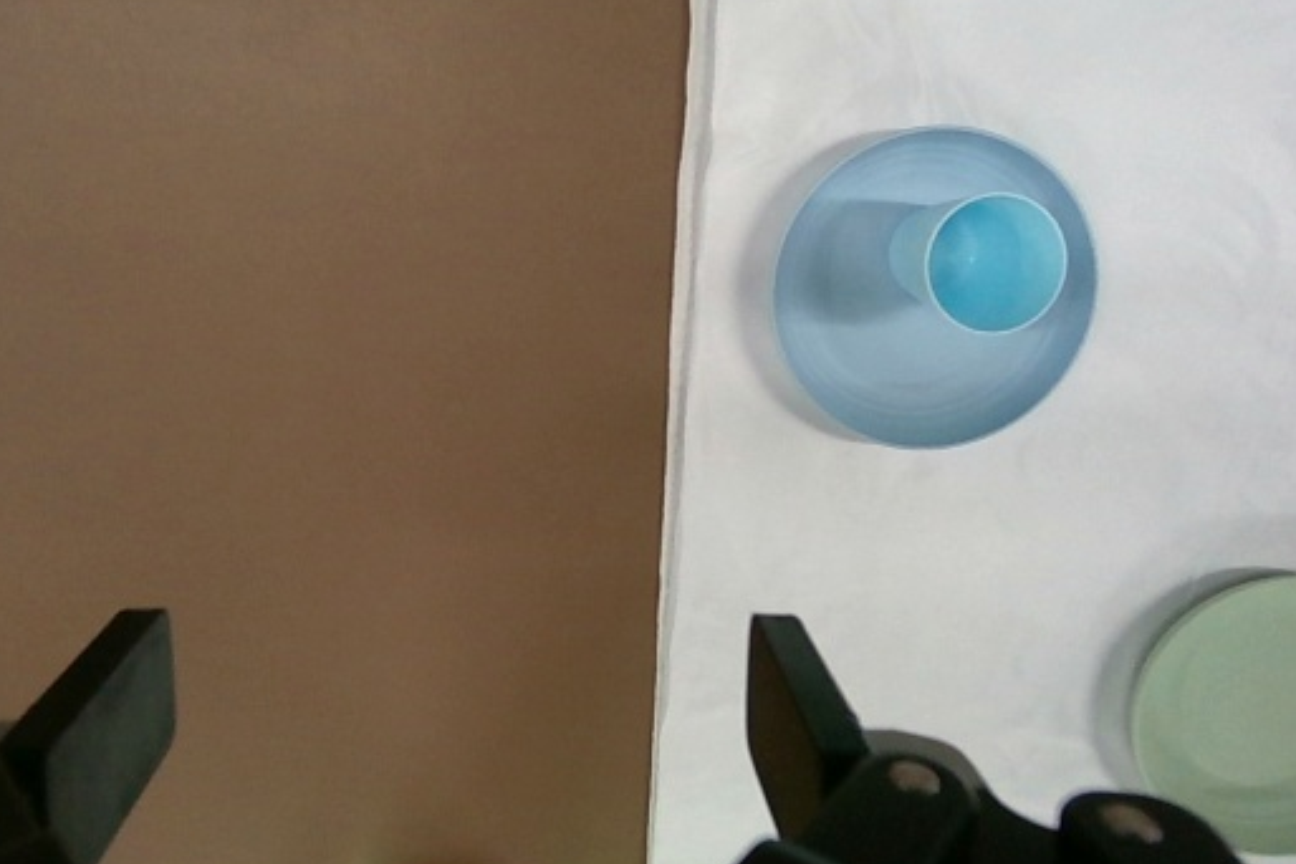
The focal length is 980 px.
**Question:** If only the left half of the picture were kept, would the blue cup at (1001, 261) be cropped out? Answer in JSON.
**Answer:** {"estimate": "yes"}

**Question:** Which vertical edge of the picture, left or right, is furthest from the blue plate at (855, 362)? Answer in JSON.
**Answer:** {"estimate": "left"}

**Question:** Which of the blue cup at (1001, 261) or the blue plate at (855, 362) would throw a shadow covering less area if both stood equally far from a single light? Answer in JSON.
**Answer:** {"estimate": "the blue cup"}

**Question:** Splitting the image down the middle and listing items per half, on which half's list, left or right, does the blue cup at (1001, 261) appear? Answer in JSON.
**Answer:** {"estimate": "right"}

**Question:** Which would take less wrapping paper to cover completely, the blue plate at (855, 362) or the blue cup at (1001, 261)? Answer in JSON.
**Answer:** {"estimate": "the blue cup"}

